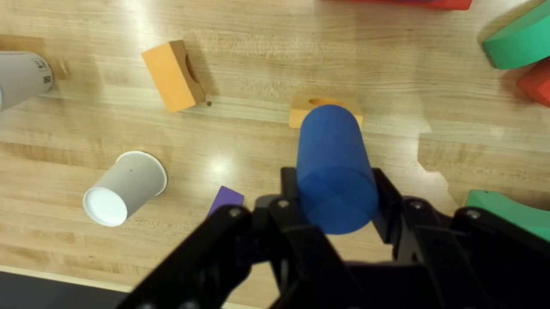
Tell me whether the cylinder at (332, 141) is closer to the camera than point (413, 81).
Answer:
yep
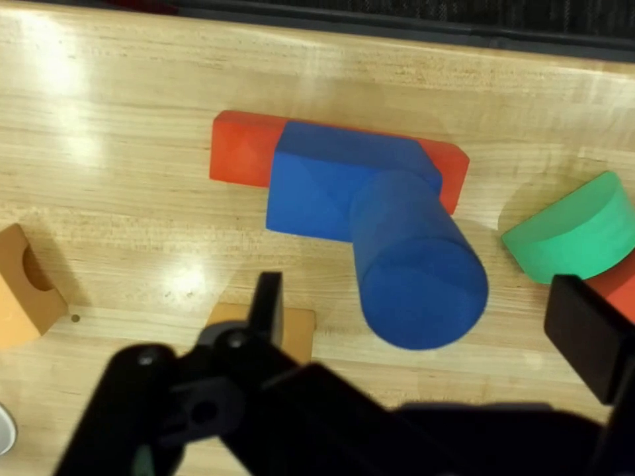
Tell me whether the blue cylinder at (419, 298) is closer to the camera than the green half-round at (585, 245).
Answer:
yep
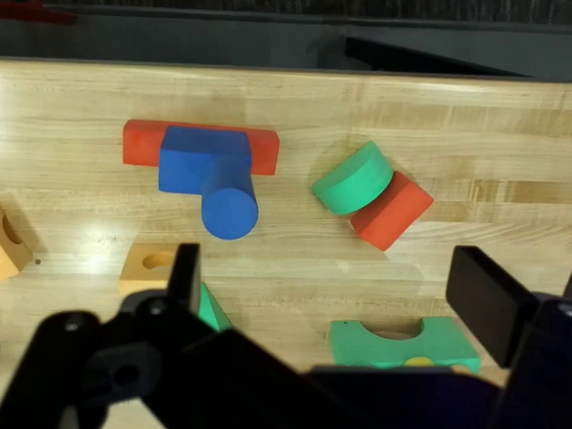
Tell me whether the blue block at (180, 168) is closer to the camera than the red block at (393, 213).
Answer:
yep
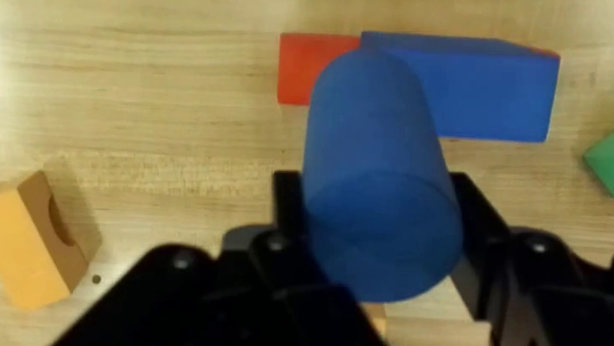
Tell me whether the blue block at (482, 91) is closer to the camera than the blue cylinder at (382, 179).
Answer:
nope
